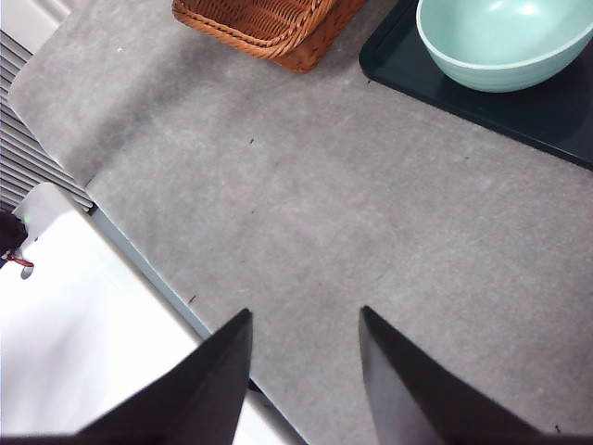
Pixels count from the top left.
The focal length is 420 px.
<question>Left or right: where is the teal bowl at (493, 45) relative to the jaws?</question>
<answer>Right.</answer>
<question>Left or right: where is the dark tray at (548, 116) relative to the jaws?</question>
<answer>Right.</answer>
<question>how far in front of the tool tip is the teal bowl at (493, 45), along the approach
Round it. Write numbers in words.</question>
<answer>Twenty-six centimetres.</answer>
<question>What distance along the pointing axis separates the jaws from the dark tray at (548, 116)? Round it. Write numbers in words.</question>
<answer>Twenty centimetres.</answer>
